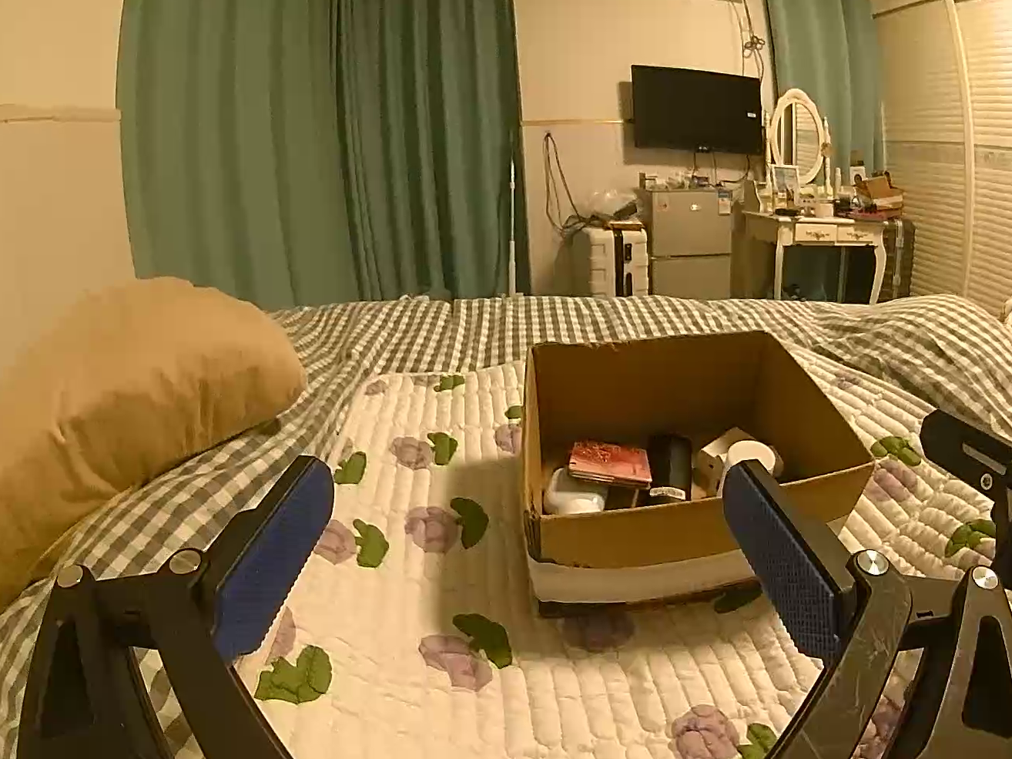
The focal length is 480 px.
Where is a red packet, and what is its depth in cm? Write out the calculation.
Position in the image: (611, 464)
Opposite edges: (568, 457), (650, 471)
Span in the image = √((650 - 568)² + (471 - 457)²) = 83 px
True span ≈ 6.8 cm
Distance = focal length · true span / span in the image = 480 · 6.8 / 83 = 39.3 cm
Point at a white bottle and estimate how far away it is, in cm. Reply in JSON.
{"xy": [577, 493], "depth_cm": 34.8}
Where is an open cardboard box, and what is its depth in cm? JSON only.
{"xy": [700, 539], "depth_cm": 23.5}
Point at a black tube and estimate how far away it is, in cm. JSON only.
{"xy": [671, 464], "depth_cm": 37.7}
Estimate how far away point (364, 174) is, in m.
2.28
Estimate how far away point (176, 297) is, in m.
0.28
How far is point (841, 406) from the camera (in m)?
0.39
